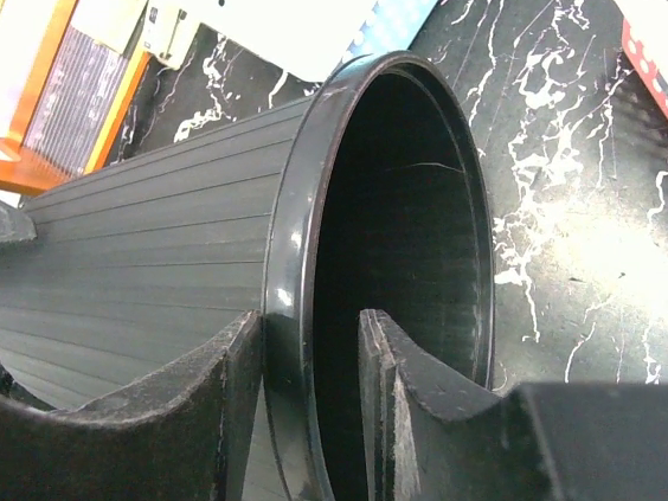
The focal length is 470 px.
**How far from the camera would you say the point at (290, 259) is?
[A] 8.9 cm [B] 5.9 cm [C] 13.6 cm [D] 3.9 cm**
C

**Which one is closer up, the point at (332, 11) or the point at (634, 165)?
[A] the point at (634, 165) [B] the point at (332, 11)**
A

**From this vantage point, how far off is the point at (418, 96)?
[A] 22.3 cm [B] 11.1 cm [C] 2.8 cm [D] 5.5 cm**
A

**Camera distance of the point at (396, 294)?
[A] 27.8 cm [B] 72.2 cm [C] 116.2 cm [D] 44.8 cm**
A

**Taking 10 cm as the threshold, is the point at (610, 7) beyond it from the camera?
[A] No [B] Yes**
B

